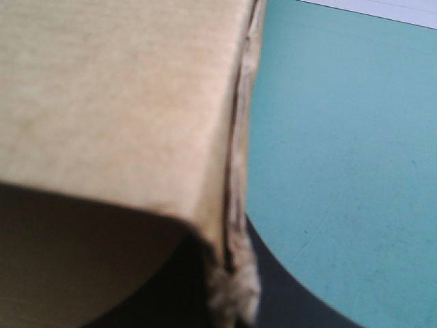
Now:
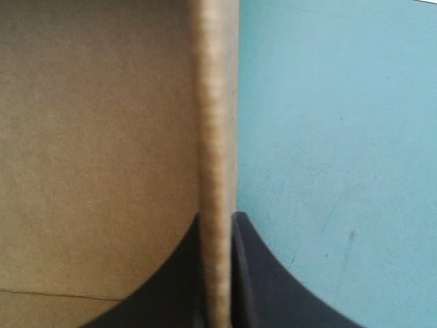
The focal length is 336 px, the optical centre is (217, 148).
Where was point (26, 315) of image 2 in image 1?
out of view
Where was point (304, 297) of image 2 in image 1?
on the gripper
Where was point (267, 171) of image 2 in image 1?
[304, 233]
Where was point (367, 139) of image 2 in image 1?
out of view
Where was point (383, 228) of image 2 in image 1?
out of view
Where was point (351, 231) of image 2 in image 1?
out of view
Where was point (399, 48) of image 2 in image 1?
out of view
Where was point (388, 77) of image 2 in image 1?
out of view
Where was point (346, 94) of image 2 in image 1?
[413, 130]
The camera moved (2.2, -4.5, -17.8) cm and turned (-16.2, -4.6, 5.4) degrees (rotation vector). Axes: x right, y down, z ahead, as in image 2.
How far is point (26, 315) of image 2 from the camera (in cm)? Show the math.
Match in image 1: out of view, so can't triangulate
Depth by eye: about 21.2 cm
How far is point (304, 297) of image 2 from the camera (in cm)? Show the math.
Match in image 1: it moves with the camera, so can't triangulate
Depth by eye: about 7.1 cm
